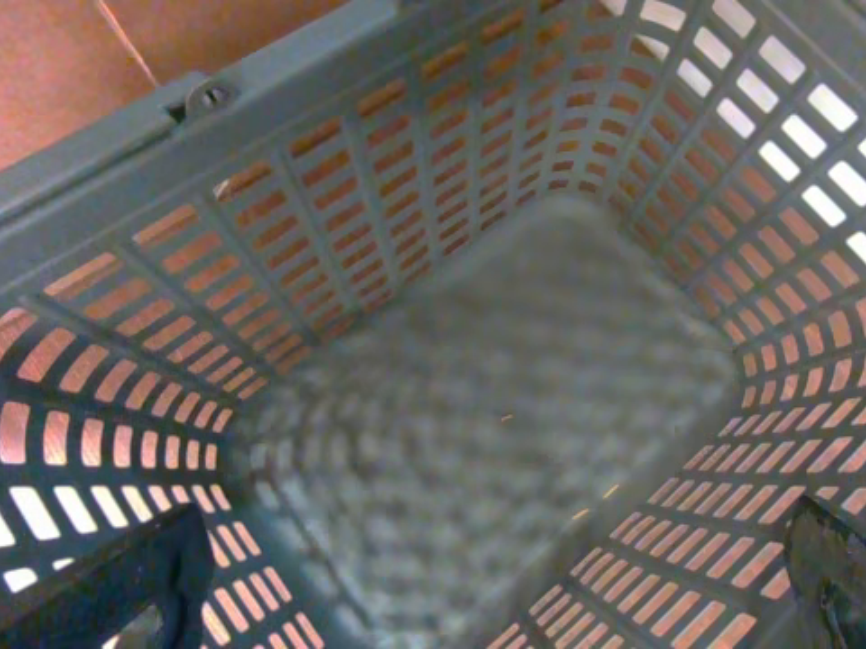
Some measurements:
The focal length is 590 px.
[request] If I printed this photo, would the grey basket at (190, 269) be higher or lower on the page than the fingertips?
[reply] higher
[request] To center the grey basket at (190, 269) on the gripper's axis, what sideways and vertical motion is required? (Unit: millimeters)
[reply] left by 145 / down by 23
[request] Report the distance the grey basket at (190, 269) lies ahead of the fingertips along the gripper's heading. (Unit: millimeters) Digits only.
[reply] 184
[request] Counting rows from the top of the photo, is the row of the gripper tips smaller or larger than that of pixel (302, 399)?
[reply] larger
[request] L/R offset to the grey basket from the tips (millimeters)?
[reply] left by 145
